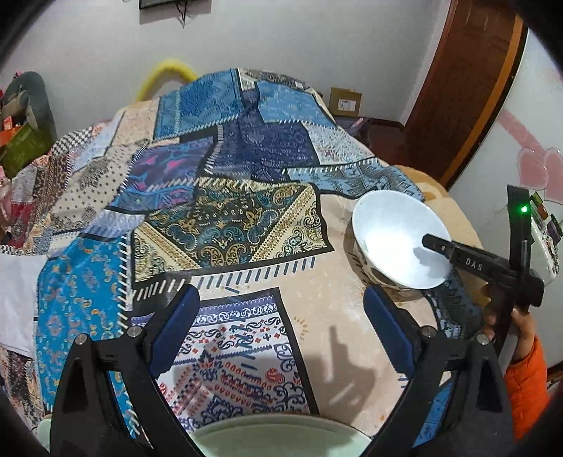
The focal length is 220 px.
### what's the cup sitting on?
a patchwork cloth

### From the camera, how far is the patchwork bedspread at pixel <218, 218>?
Roughly 23.8 centimetres from the viewpoint.

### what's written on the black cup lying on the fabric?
the cup is white, and no writing is visible on it

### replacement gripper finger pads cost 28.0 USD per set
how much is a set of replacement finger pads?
28.0 USD

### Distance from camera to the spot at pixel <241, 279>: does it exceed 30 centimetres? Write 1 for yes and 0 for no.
0

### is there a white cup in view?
yes, a white one

